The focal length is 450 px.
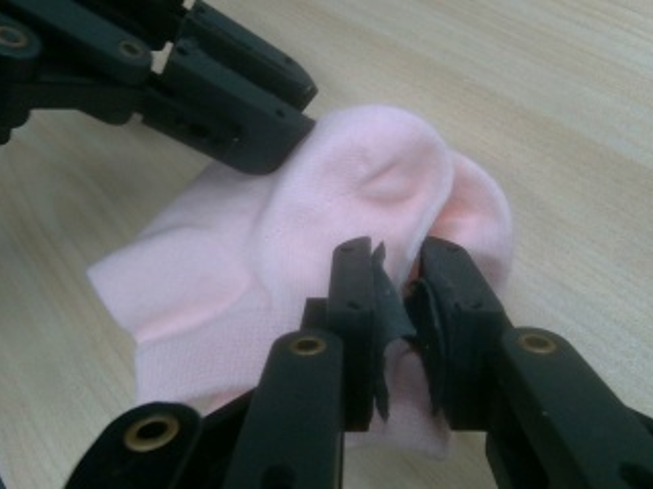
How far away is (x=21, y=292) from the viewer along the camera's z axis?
16.6cm

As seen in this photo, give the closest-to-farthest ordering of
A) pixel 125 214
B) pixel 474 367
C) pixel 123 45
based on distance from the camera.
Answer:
pixel 474 367
pixel 123 45
pixel 125 214

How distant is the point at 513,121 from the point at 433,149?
2.09 inches

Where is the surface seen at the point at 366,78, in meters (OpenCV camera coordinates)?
(0.014, -0.058, 0.153)

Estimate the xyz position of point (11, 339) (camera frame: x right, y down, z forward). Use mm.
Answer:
(-109, 33, 160)

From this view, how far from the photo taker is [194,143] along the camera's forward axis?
124 mm

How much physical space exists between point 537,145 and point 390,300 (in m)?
0.07

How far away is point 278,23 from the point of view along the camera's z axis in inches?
6.89

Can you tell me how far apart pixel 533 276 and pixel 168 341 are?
0.10m

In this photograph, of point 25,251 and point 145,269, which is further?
point 25,251

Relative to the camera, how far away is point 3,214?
18.3 cm

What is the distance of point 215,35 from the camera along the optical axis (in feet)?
0.39

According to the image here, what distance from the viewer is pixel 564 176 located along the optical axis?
11.9 cm

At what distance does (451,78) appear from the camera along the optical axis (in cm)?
14.2

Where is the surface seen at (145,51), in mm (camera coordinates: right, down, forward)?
(-41, -44, 104)

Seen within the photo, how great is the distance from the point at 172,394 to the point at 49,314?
0.08 m

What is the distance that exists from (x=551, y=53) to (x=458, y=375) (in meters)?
0.11

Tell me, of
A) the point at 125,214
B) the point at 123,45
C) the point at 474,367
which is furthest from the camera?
the point at 125,214

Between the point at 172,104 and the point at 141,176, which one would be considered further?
the point at 141,176

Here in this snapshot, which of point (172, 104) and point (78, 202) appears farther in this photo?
point (78, 202)

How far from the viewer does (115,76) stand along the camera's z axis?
103 millimetres

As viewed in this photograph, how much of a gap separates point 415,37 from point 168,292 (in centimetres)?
11.6

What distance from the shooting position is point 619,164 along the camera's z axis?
11.6 centimetres
